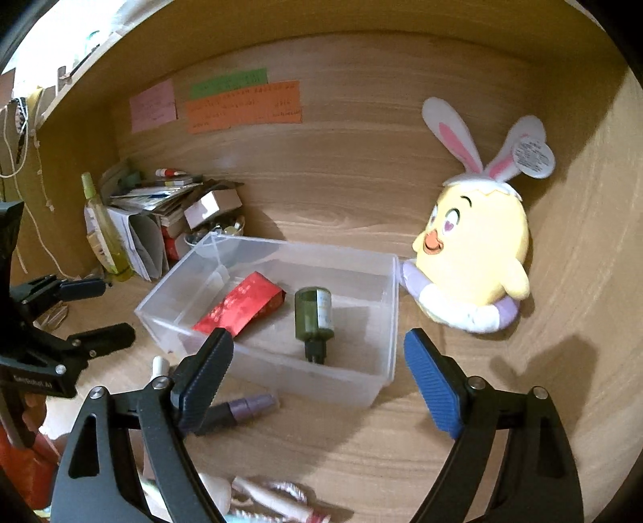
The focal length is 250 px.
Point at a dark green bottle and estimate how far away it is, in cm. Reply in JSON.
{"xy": [313, 307], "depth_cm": 25.3}
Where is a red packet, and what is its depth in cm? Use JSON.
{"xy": [255, 297], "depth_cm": 29.9}
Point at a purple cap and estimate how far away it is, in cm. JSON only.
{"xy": [244, 409], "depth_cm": 19.2}
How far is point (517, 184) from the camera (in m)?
0.233
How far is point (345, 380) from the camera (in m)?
0.172
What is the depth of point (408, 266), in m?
0.268
